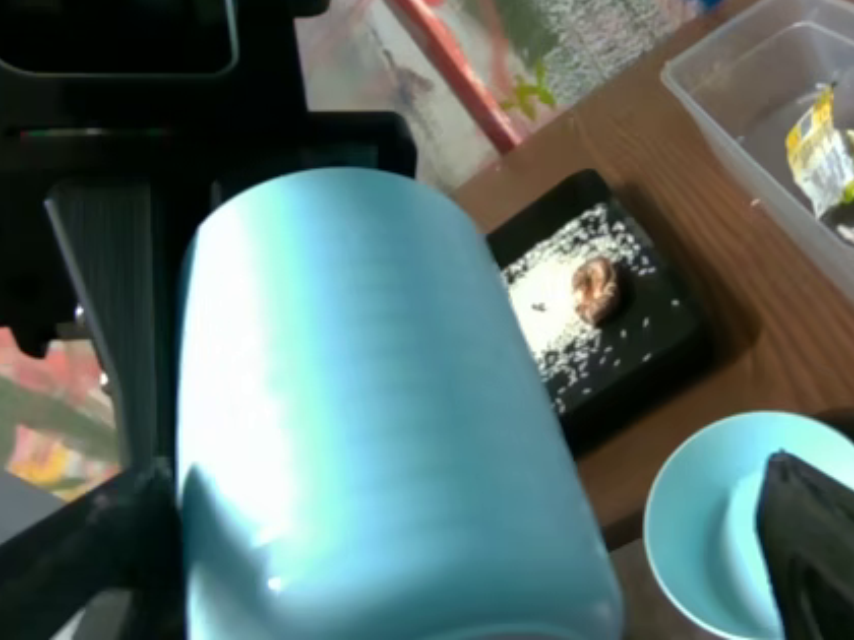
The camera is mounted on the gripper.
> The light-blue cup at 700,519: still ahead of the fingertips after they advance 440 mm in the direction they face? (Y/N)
N
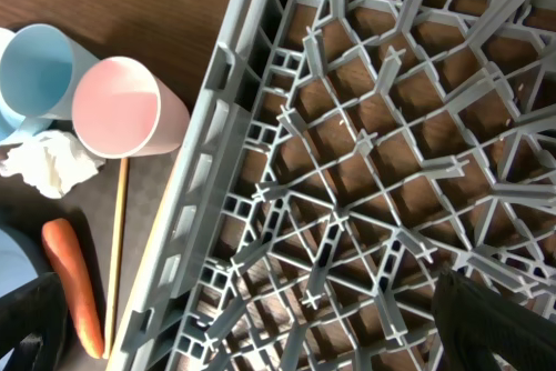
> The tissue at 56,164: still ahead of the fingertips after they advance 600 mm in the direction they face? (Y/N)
N
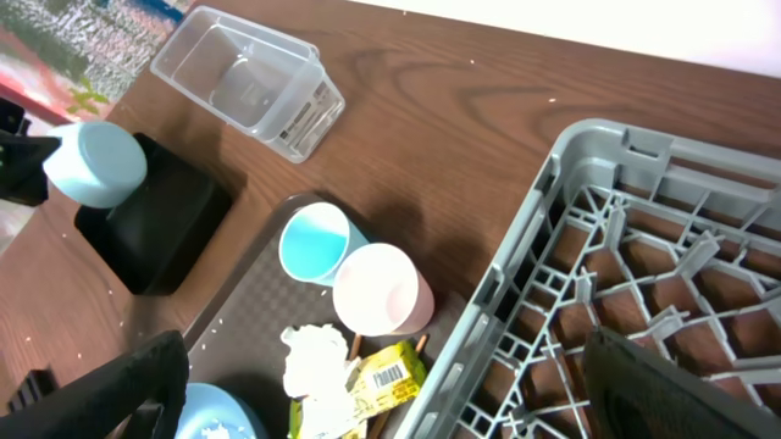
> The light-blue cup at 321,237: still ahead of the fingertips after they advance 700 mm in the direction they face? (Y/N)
N
